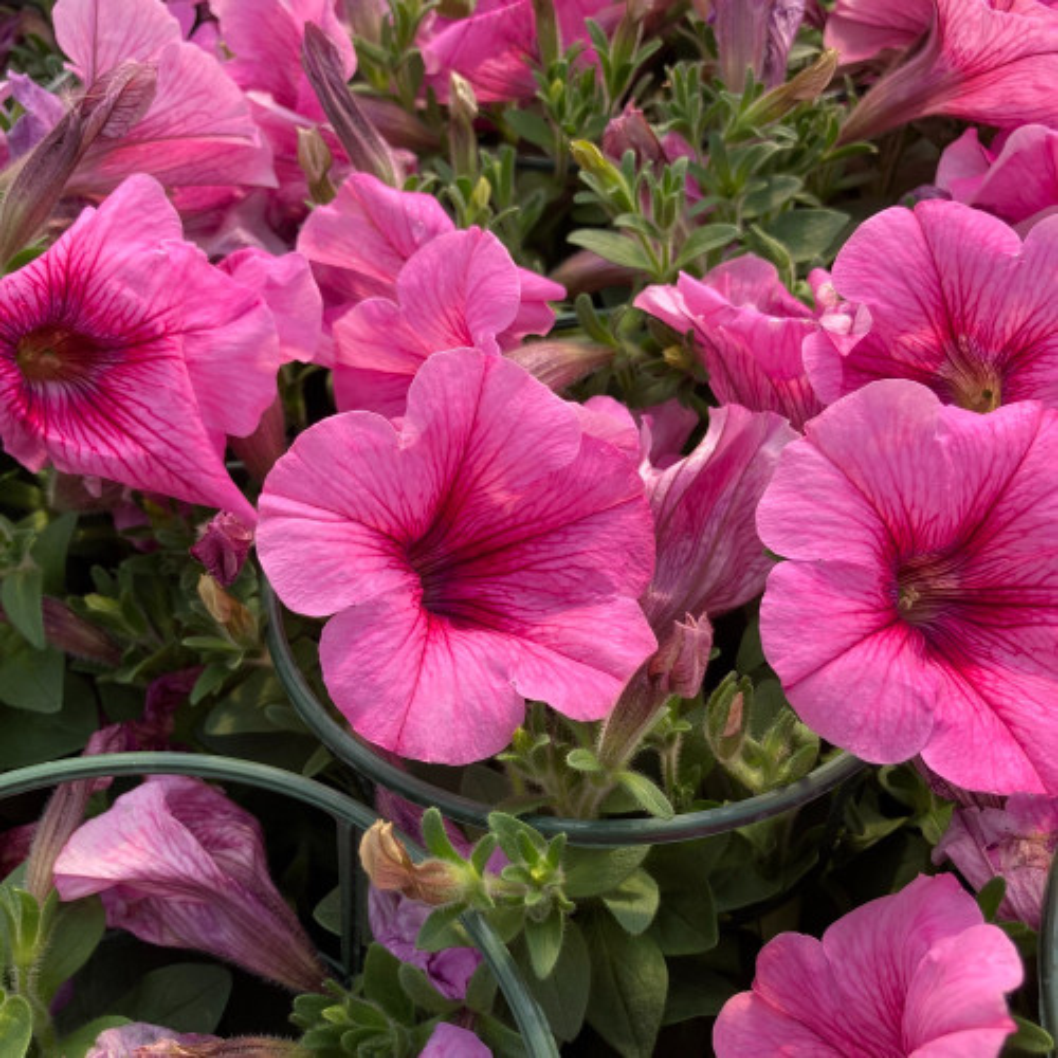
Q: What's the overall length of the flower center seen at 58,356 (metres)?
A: 0.018m
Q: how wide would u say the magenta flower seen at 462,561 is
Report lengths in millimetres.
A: 71mm
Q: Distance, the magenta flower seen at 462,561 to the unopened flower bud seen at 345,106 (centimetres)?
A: 13.1cm
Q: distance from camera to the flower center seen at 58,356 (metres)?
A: 0.435m
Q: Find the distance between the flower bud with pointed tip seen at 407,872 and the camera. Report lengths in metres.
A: 0.355m
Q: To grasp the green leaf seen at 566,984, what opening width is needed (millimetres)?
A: 12mm
